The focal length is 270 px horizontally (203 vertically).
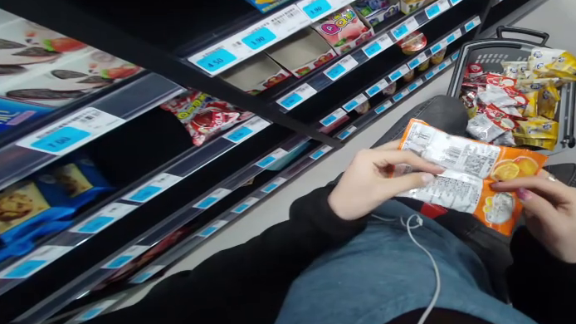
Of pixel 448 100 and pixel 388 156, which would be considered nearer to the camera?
pixel 388 156

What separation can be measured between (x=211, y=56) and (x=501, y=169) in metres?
0.410

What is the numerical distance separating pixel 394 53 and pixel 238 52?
566 millimetres

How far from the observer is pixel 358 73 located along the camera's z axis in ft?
2.614

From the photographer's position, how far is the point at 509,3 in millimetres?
686

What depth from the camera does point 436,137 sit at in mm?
227

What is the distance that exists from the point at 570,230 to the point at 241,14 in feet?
1.618

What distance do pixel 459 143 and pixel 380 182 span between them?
3.36 inches

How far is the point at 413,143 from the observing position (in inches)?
9.88

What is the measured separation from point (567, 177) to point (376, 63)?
0.687m

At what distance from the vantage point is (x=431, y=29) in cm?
62.7

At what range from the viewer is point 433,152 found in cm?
23.4

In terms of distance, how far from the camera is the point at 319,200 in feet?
0.901

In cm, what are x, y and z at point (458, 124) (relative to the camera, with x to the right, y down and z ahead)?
(32.5, -8.4, 47.9)

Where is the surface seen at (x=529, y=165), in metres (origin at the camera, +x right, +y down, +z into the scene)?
(0.214, 0.017, 0.199)

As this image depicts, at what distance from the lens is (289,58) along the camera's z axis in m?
0.605

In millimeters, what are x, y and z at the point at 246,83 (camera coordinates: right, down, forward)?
(-91, -221, 649)

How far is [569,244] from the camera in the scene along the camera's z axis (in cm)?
17.5

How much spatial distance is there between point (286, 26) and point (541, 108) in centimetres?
72.7
